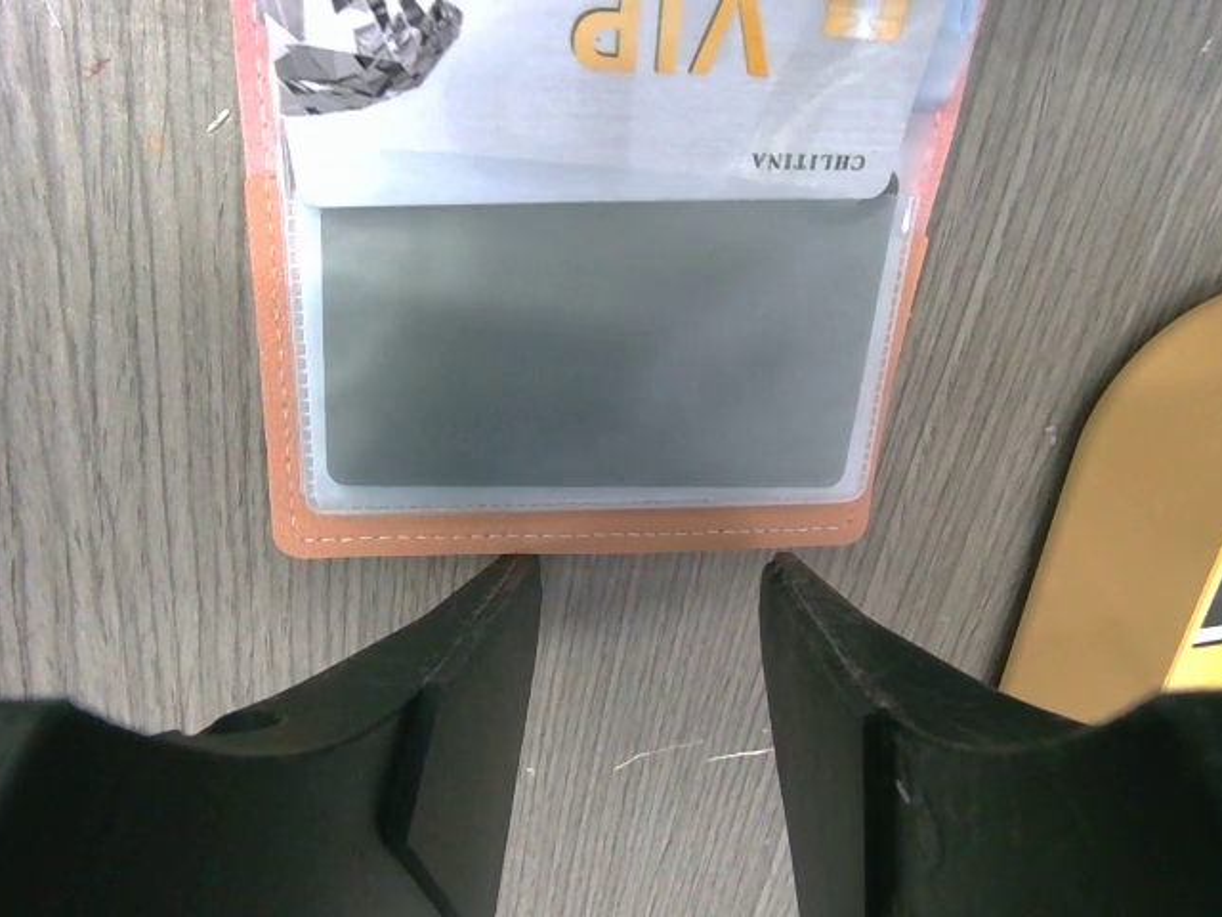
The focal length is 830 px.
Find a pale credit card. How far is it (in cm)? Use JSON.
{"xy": [713, 96], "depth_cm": 11.3}
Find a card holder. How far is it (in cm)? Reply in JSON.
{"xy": [571, 377], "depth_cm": 12.7}
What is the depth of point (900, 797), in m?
0.062
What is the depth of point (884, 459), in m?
0.161
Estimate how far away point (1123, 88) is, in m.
0.139
